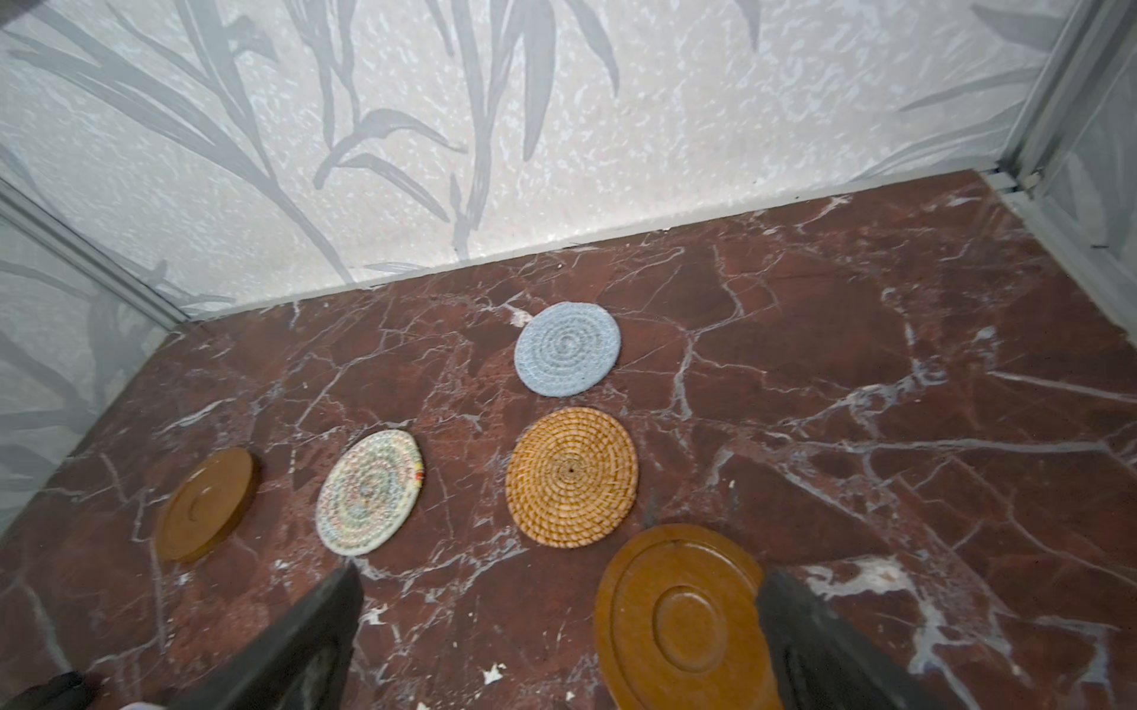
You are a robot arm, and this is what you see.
Tell me the width of the grey-blue coaster at (566,351) in the real world. [m] Answer: 0.10 metres
Can the hand, opened 0.05 metres, get around the rattan coaster at (574,467)? True or false? Answer: false
Can you tell me whether the rattan coaster at (574,467) or the amber coaster at (207,506) is closer to the camera? Answer: the rattan coaster
How far do you reckon the grey-blue coaster at (566,351) is from the rattan coaster at (574,467)? [m] Answer: 0.11 metres
